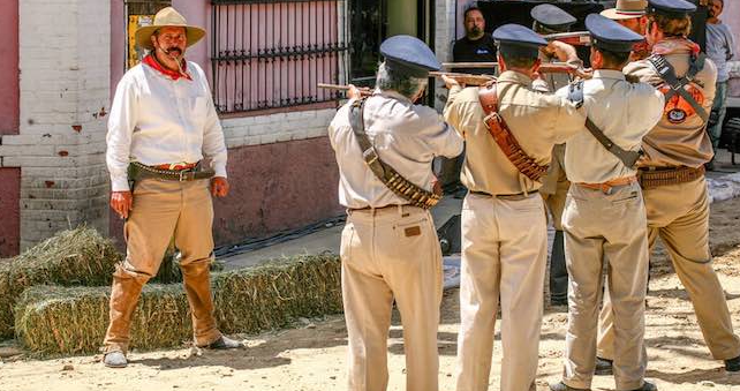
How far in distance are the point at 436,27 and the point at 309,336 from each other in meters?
5.83

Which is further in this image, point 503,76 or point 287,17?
point 287,17

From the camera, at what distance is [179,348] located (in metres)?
9.38

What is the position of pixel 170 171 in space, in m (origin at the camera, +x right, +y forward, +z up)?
(-1.16, 8.98, 0.14)

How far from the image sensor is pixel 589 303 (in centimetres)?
802

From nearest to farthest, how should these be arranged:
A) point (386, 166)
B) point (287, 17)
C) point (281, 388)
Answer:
point (386, 166) → point (281, 388) → point (287, 17)

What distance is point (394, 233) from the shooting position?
279 inches

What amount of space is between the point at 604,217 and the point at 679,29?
130 cm

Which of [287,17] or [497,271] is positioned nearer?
[497,271]

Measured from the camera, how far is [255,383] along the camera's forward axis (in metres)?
8.47

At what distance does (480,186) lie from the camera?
7.43 metres

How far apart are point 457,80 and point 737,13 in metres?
13.4

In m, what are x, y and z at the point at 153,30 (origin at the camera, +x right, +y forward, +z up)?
(-1.26, 9.03, 0.96)

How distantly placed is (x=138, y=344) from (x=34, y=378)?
0.86 metres

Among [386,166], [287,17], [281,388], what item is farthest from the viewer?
[287,17]

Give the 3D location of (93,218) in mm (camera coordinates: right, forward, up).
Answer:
(-1975, 11083, -165)

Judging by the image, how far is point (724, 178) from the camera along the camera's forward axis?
15728 mm

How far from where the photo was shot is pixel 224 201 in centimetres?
1223

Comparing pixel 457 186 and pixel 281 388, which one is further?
pixel 457 186

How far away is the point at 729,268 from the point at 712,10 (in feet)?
18.9

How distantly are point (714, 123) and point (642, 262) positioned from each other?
360 inches

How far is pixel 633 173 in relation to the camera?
7.99 metres

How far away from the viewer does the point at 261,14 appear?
12.6 metres
